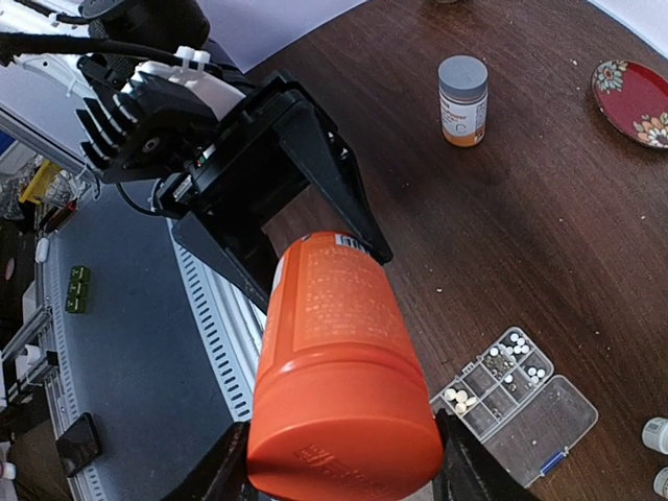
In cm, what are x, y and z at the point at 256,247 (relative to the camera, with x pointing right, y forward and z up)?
(-4.7, 19.8, 0.0)

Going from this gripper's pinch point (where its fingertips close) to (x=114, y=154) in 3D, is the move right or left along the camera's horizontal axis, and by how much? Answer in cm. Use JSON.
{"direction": "left", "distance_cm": 7.3}

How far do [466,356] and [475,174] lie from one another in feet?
0.679

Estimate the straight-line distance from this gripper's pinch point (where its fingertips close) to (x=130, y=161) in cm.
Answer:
11.2

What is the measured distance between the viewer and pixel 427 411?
0.078 meters

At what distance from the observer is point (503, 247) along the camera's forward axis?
0.355 meters

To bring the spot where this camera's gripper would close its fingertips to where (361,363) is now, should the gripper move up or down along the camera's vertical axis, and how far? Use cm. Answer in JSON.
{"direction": "up", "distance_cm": 2.7}

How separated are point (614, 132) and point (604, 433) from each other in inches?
14.27

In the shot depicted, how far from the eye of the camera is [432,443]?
73 mm

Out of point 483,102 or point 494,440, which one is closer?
point 494,440

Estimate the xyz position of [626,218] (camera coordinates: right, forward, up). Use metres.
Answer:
(0.332, 0.314, 0.034)

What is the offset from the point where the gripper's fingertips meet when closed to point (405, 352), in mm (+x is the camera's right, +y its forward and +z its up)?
(17, 1, 26)

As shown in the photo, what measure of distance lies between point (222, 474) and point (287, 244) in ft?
1.238

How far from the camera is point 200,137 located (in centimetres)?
12.8

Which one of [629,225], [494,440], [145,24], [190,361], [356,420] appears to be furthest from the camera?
[190,361]

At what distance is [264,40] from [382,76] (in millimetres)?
277

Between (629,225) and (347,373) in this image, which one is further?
(629,225)

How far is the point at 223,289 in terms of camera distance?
1.452 feet

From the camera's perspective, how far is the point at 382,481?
0.251 ft

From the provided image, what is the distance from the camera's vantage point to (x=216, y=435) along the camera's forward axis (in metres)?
0.381

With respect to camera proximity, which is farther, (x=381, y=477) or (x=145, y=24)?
(x=145, y=24)

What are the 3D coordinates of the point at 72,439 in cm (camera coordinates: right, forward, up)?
(-46.8, 43.4, -33.7)

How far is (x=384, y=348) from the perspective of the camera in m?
0.090

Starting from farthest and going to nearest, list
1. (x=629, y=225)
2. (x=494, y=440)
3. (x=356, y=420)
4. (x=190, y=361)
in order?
(x=190, y=361)
(x=629, y=225)
(x=494, y=440)
(x=356, y=420)

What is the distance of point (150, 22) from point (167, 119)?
94 millimetres

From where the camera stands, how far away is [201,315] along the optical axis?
44.1 cm

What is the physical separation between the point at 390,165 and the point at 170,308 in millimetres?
360
